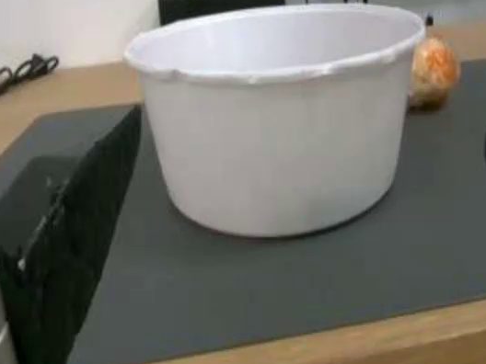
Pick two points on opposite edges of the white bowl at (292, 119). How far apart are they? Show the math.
True span ≈ 17.6 cm
Edges: (152, 130), (404, 112)
Span in pixels = √((404 - 152)² + (130 - 112)²) = 253 px
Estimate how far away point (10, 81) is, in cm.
69.0
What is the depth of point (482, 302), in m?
0.251
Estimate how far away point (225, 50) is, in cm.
44.3
